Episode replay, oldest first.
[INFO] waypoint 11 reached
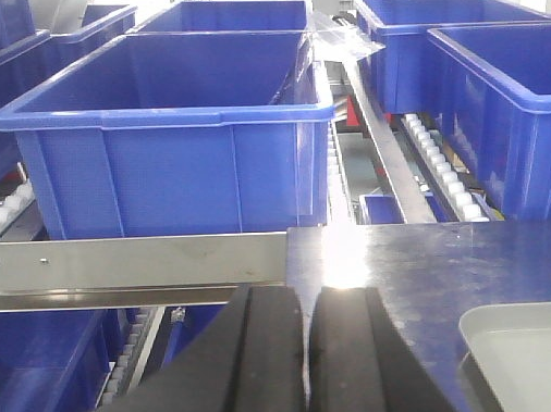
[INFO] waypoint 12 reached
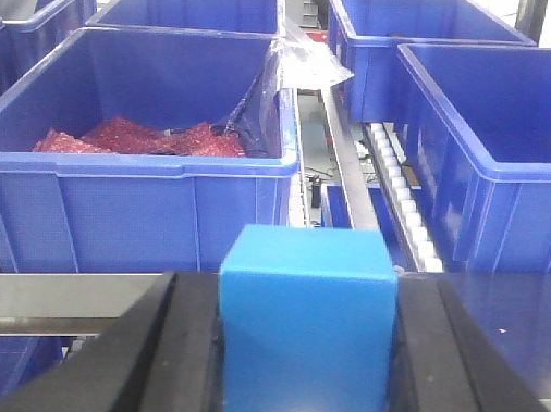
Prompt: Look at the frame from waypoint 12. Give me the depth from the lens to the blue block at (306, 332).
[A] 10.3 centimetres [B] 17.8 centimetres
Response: [A]

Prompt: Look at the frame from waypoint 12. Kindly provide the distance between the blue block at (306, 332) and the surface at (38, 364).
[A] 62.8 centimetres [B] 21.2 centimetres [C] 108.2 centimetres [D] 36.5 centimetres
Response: [C]

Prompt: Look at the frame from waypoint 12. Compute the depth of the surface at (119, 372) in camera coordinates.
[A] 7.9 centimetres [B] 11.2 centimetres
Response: [A]

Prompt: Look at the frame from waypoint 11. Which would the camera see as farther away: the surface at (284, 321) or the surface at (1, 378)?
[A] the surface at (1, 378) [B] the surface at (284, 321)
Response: [A]

